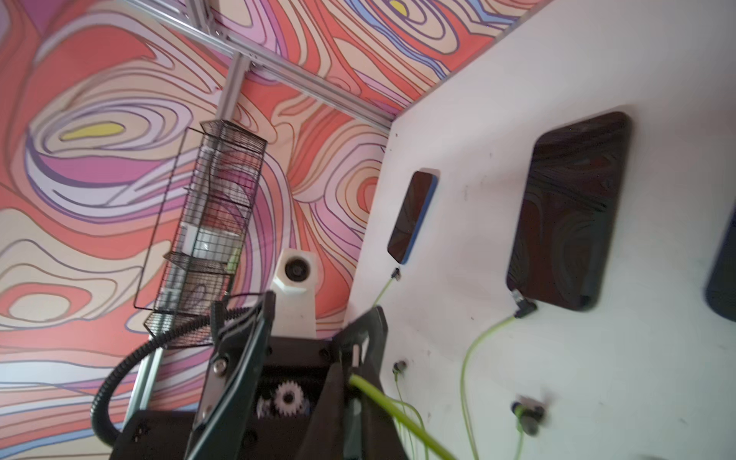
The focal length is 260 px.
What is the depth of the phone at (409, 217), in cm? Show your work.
True span ≈ 14.9 cm
Opposite edges: (394, 258), (427, 172)
Apparent span = √((427 - 394)² + (258 - 172)²) = 92 px
Depth = focal length · true span / apparent span = 260 · 14.9 / 92 = 42.1 cm
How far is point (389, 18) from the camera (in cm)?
43.4
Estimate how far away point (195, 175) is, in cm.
53.5
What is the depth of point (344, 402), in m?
0.073
